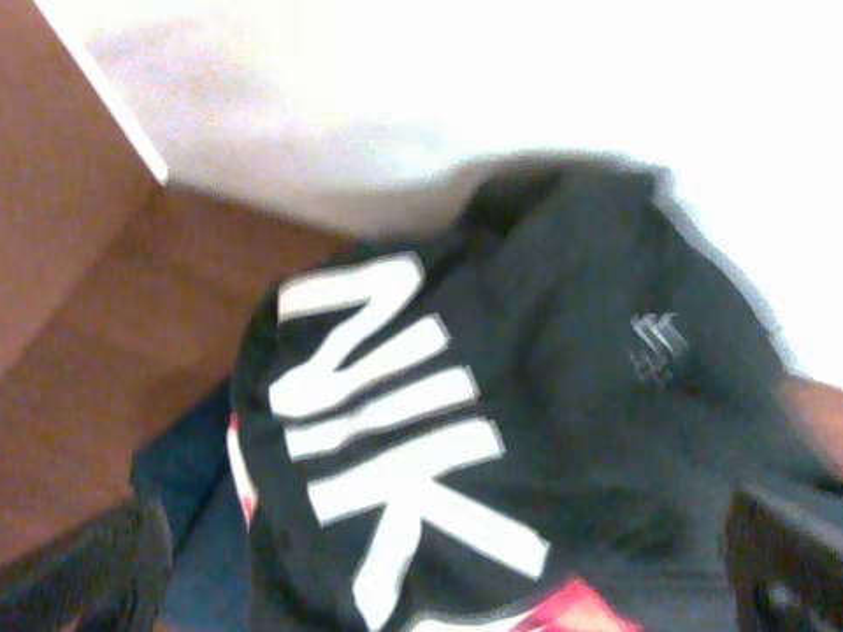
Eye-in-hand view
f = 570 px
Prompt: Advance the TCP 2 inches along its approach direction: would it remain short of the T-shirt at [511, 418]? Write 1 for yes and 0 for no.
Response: 1

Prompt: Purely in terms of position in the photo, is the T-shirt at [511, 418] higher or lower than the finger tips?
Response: higher

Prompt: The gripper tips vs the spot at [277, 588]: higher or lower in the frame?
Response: higher

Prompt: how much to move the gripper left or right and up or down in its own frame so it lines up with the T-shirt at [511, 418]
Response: 2.5 centimeters to the right; 6.6 centimeters down

